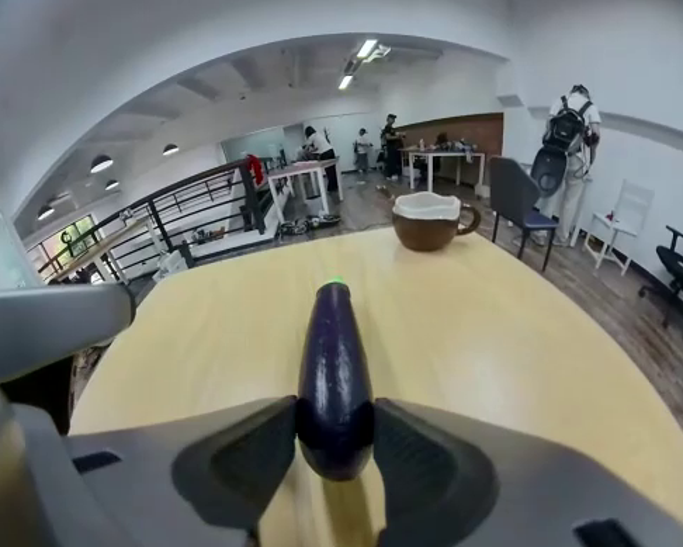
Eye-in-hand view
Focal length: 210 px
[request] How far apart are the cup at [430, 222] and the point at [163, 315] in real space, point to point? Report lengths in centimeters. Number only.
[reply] 40.9
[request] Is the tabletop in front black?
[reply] No, it's light yellow wood.
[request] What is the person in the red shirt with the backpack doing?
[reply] Their shirt is white, not red; they're standing, facing away.
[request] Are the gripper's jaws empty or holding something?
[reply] Holding something.
